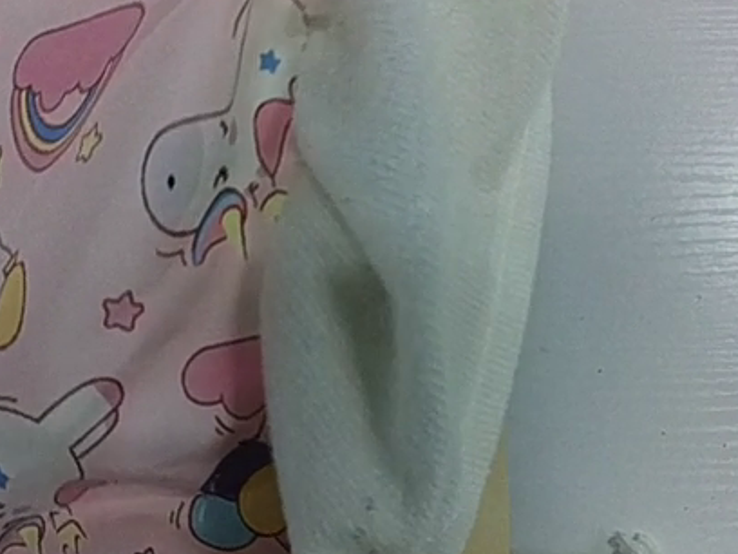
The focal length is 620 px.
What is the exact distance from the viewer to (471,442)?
10.5 cm

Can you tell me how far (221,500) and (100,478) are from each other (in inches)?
1.20

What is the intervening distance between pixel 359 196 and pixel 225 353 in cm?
4.2

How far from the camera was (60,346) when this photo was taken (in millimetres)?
126

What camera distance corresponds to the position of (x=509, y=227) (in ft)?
0.406

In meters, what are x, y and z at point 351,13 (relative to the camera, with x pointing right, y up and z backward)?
(-0.004, 0.060, -0.131)

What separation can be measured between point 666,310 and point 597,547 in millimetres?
81

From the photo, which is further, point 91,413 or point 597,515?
point 597,515

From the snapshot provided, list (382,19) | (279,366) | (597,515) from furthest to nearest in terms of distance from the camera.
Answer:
(597,515) > (382,19) > (279,366)

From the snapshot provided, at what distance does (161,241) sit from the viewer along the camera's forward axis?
0.420 feet

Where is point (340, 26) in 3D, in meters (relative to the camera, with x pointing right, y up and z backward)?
(-0.006, 0.057, -0.132)

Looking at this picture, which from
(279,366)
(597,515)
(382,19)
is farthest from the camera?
(597,515)

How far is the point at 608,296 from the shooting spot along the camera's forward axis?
0.183 m

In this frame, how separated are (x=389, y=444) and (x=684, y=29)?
0.165m

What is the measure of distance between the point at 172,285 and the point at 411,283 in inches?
2.03

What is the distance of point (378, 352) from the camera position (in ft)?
0.346

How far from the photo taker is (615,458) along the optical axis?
180mm

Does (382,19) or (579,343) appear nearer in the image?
(382,19)

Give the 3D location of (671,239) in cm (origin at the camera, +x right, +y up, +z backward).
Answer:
(9.4, 1.2, -17.6)

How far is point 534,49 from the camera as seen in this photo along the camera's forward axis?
0.146m

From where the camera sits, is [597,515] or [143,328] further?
[597,515]

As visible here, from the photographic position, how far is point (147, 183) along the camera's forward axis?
0.431ft

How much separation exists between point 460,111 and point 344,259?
0.044 meters
